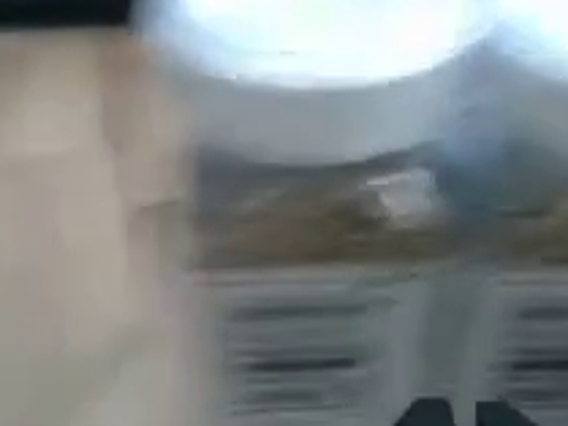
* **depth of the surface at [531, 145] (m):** 0.123
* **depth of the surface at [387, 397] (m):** 0.149
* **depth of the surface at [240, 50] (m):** 0.119
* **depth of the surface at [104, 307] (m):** 0.299
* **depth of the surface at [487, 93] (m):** 0.123
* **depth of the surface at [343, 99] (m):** 0.114
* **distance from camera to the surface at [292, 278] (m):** 0.133
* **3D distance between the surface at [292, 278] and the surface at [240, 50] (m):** 0.035
